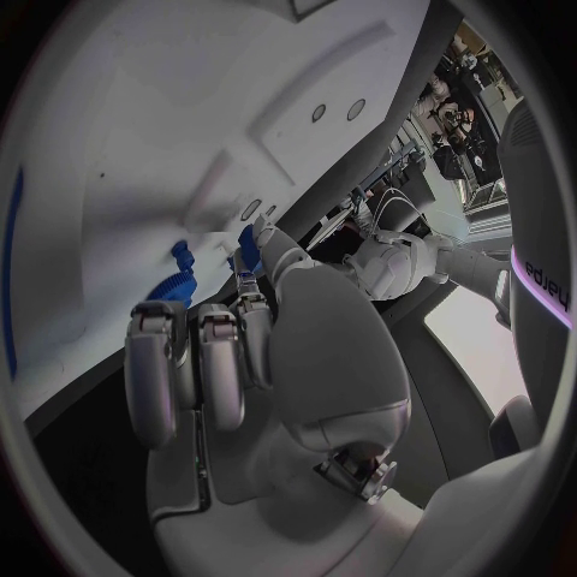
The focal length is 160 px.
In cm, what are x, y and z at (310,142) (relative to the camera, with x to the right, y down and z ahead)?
(2.3, -9.8, 11.5)

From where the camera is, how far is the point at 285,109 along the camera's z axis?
0.07 meters

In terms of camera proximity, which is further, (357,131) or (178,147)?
(357,131)

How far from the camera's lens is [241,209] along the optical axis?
0.13 meters

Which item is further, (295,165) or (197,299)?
(197,299)

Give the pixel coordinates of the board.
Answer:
(144,134)

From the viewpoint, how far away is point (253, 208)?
0.474ft

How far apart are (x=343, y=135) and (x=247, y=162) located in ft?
0.38

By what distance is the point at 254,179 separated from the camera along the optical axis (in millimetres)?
111

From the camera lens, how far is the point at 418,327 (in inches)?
74.97

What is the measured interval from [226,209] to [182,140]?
0.06 metres

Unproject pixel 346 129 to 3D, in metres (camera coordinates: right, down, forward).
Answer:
(0.064, -0.129, 0.128)

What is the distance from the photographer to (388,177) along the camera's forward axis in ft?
3.53

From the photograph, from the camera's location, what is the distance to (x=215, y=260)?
0.20m

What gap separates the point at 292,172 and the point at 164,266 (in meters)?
0.14

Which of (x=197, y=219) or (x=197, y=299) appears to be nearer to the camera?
(x=197, y=219)

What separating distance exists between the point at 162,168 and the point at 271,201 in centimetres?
11.9

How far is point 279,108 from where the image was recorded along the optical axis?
2.80 inches
